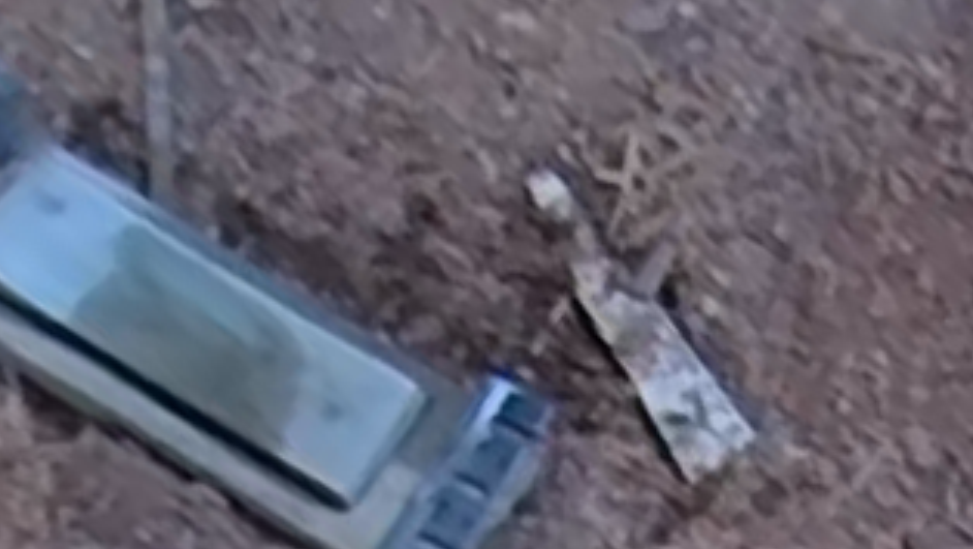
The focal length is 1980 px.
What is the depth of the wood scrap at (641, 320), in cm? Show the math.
Edges: (524, 183), (728, 463)
Real span ≈ 13.3 cm
Span in the image = √((728 − 524)² + (463 − 183)²) = 346 px
Distance = focal length × real span / span in the image = 1980 × 13.3 / 346 = 76.1 cm
